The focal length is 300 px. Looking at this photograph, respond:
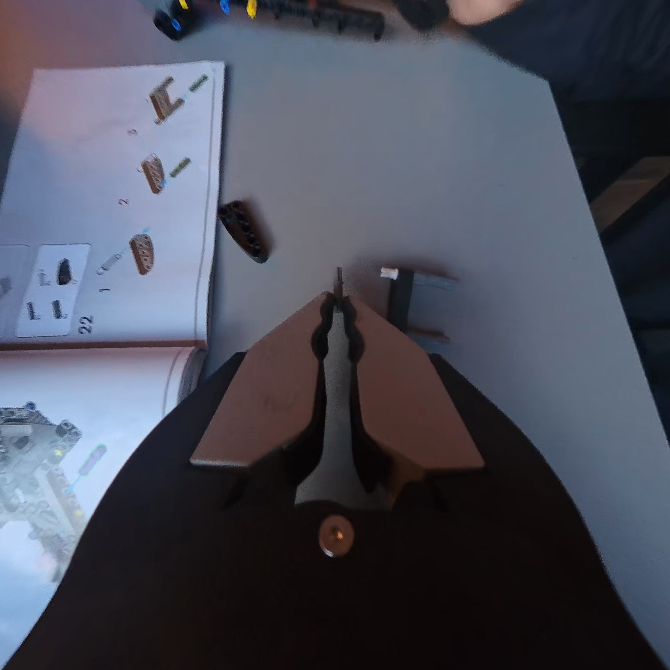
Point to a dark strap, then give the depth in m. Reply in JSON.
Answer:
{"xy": [424, 12], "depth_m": 0.176}

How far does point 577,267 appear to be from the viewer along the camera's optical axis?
17.2 centimetres

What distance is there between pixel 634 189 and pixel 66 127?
1545 millimetres

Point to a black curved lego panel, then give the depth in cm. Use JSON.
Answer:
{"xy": [245, 230], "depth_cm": 17.3}

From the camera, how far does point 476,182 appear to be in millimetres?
184

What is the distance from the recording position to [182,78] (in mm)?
197

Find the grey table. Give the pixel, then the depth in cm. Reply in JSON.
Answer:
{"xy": [408, 160], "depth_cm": 18.7}

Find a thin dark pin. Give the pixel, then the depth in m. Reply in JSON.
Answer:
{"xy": [338, 279], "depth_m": 0.156}

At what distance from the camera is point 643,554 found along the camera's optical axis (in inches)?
5.55

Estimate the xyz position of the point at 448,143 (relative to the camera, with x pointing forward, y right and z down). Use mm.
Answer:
(190, 73, -125)

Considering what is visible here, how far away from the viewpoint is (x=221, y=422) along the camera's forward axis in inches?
2.94

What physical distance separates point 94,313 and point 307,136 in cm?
16.3

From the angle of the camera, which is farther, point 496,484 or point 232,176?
point 232,176

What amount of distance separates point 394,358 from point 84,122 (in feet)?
0.819

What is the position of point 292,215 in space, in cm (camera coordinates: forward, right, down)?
(17.9, -2.5, -7.2)

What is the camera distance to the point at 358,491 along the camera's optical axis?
14.8cm

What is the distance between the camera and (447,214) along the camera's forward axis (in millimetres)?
179

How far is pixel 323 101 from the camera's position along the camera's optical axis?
19.7cm

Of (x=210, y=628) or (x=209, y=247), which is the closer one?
(x=210, y=628)

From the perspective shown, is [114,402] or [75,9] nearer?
[114,402]

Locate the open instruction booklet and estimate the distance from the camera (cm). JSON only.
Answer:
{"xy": [108, 199], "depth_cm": 18.0}

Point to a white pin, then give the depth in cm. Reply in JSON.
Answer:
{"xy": [389, 273], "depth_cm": 16.0}

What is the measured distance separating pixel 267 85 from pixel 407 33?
11.0 centimetres
